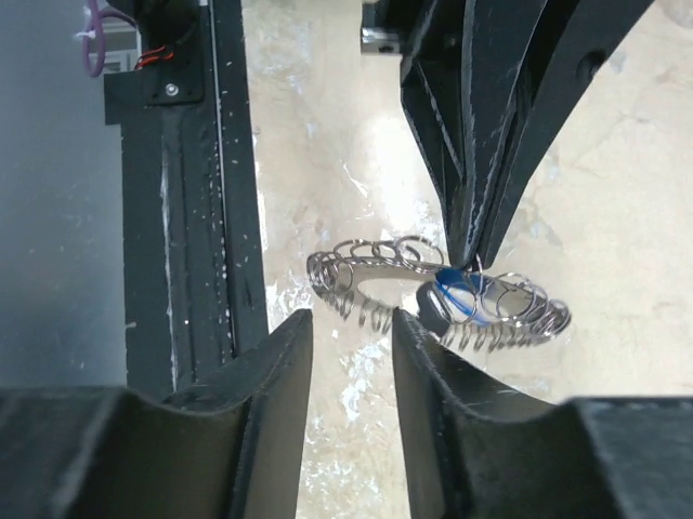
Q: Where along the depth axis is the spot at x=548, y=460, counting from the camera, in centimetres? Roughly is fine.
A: 3
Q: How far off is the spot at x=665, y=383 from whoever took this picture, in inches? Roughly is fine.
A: 18
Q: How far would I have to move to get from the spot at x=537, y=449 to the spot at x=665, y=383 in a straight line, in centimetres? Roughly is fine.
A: 54
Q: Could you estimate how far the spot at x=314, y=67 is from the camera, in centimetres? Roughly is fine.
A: 51
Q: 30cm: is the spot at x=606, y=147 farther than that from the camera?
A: Yes.
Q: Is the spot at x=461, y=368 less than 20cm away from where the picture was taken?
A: Yes.
